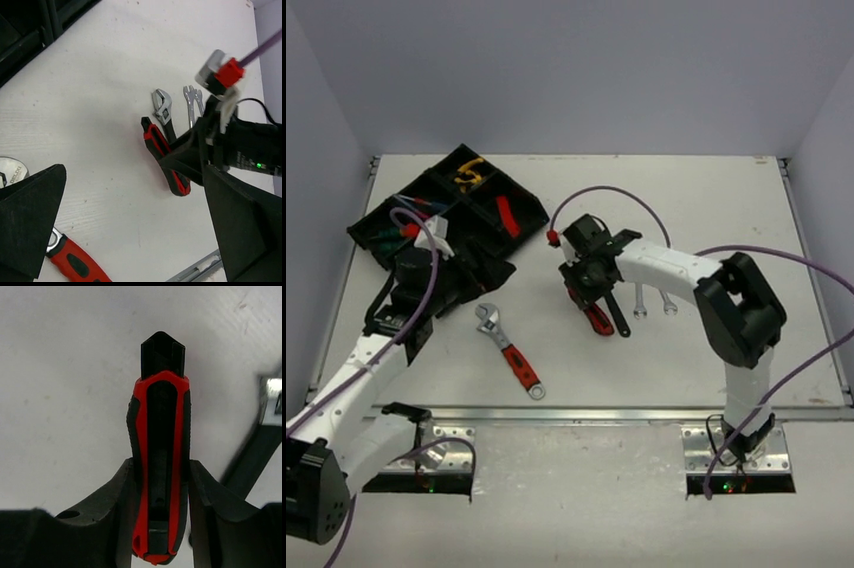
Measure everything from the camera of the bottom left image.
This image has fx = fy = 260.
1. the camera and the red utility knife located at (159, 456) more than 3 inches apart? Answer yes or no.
Yes
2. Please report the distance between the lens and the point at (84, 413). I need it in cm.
Approx. 17.7 centimetres
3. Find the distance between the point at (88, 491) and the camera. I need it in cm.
Approx. 20.8 centimetres
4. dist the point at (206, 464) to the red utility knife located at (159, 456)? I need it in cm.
Approx. 6.3 centimetres
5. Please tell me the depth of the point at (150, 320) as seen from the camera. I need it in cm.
Approx. 14.4 centimetres
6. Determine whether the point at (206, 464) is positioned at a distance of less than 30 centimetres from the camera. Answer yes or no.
Yes
